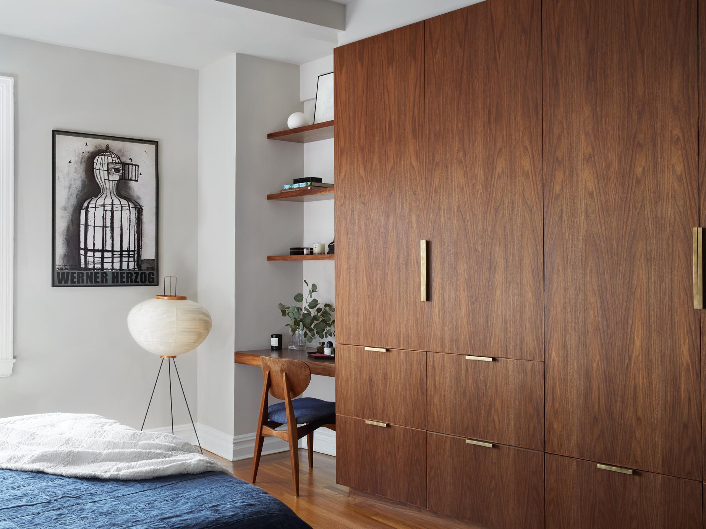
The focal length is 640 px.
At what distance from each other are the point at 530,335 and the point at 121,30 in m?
3.03

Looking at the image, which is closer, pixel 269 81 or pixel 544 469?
pixel 544 469

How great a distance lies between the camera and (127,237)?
4349mm

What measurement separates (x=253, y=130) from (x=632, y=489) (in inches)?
125

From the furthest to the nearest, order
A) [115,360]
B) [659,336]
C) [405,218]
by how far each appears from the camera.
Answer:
1. [115,360]
2. [405,218]
3. [659,336]

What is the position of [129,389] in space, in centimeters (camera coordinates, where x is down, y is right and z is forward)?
(86, -153, 438)

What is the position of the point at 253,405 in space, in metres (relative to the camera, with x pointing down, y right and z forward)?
(0.96, -0.68, 4.35)

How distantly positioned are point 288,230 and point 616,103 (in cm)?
261

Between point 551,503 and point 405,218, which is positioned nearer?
point 551,503

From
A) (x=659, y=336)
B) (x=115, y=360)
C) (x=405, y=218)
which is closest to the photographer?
(x=659, y=336)

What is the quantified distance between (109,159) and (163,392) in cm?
166

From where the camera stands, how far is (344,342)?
3479mm

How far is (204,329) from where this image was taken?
4.05m

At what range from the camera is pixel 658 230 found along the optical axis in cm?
235

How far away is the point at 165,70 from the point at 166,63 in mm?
53

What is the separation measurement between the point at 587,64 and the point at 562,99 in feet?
0.53

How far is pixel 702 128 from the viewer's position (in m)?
2.25

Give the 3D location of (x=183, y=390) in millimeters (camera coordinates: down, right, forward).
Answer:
(900, -1210, 4567)

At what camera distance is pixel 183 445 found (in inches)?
89.8

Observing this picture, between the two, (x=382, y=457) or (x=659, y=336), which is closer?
(x=659, y=336)

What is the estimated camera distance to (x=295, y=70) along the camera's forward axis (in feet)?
15.2

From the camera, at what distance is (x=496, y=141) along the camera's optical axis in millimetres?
2851

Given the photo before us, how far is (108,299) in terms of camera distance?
4.30 metres
